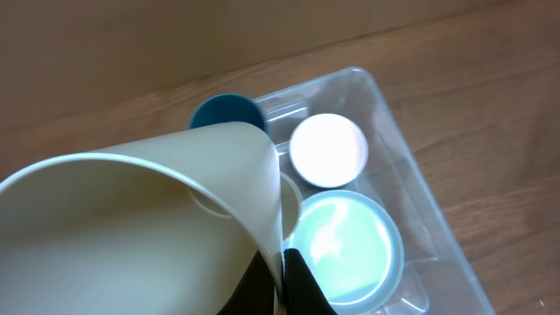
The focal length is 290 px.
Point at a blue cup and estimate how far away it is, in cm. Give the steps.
Position in the image: (228, 108)
Edges: (196, 109), (263, 114)
Apparent size = sqrt((263 - 196)^2 + (114 - 109)^2) = 67 px
Real size ≈ 7.7 cm
Distance = focal length * real size / apparent size = 290 * 7.7 / 67 = 33.3 cm
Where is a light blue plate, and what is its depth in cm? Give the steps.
Position in the image: (346, 240)
Edges: (313, 195), (387, 298)
Apparent size = sqrt((387 - 313)^2 + (298 - 195)^2) = 127 px
Real size ≈ 19.5 cm
Distance = focal length * real size / apparent size = 290 * 19.5 / 127 = 44.5 cm
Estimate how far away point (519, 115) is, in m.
0.537
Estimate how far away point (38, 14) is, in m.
0.359
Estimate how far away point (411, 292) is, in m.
0.452
